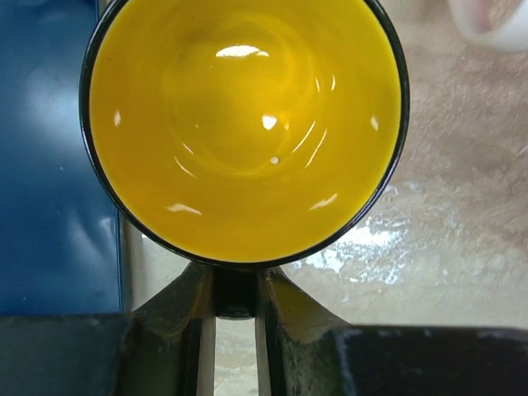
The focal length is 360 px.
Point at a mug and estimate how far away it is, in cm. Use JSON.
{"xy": [244, 108], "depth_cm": 12.4}
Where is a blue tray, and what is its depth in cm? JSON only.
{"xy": [28, 229], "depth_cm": 19.9}
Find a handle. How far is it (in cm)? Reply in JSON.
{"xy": [469, 23], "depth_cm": 12.7}
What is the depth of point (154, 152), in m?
0.119
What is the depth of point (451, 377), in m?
0.030
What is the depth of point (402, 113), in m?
0.098
